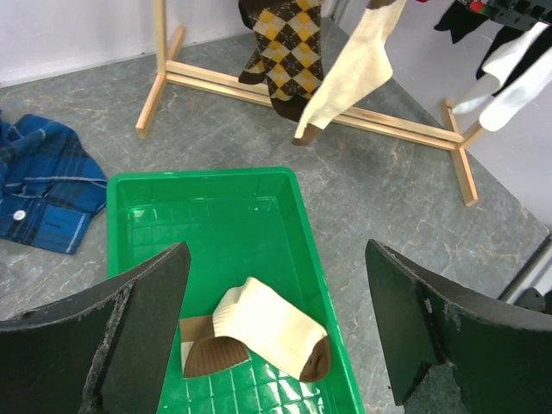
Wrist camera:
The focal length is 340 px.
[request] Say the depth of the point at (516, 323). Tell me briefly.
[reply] The point at (516, 323) is at a depth of 0.062 meters.
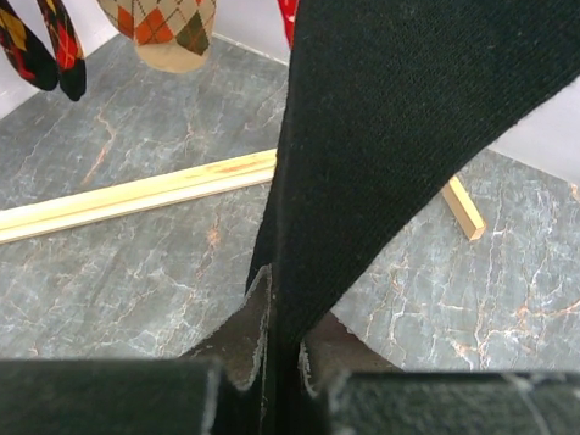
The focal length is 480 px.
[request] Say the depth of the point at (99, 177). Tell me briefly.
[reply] The point at (99, 177) is at a depth of 0.542 meters.
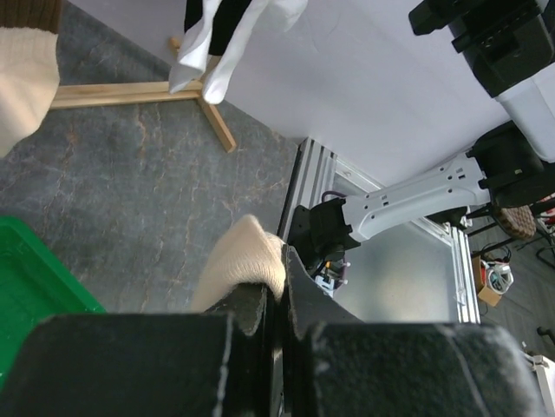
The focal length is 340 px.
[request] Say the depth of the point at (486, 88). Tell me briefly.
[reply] The point at (486, 88) is at a depth of 0.267 meters.
